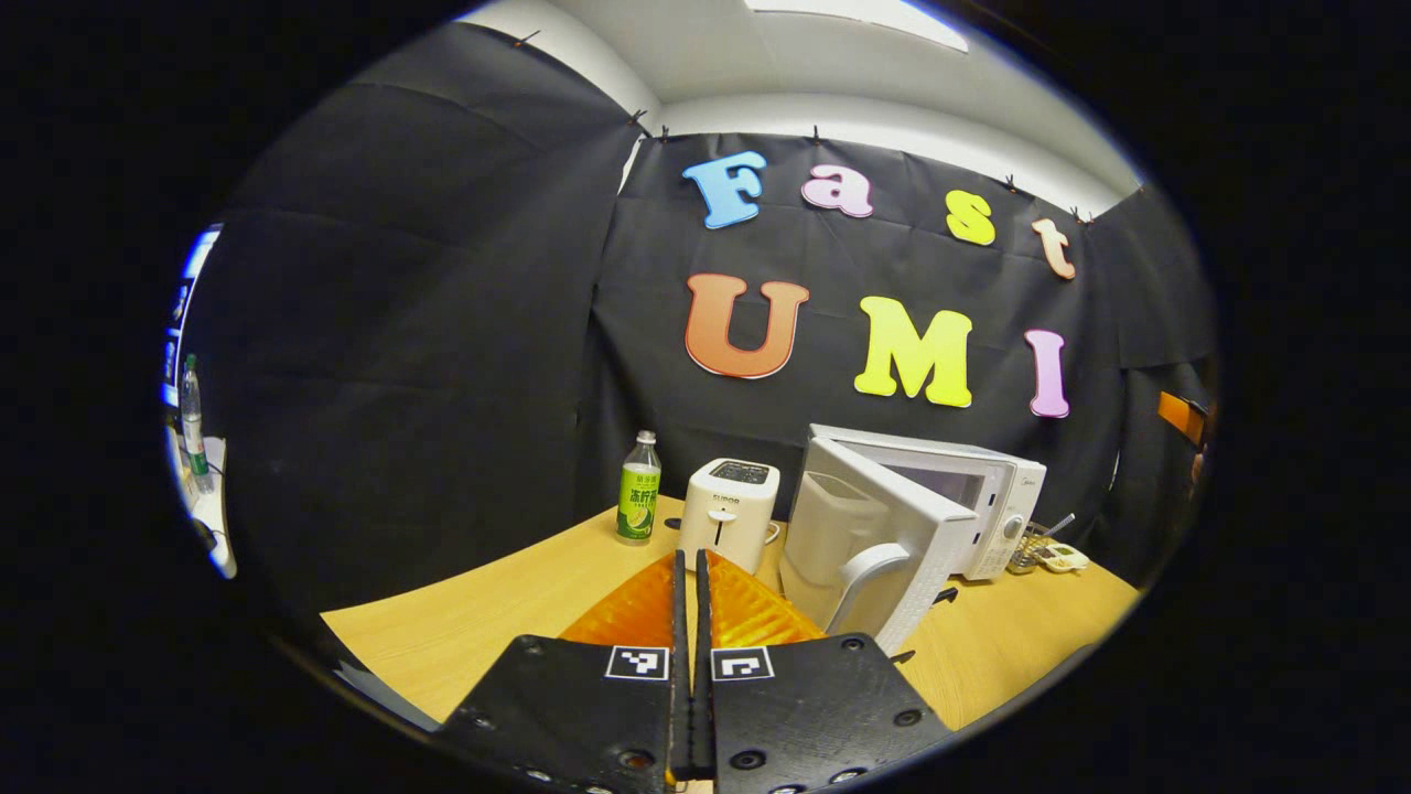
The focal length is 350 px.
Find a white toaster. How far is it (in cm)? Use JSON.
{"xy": [732, 489], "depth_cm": 43.6}
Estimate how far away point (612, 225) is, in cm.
95.2
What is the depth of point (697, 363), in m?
0.903
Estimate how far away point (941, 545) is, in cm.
13.9
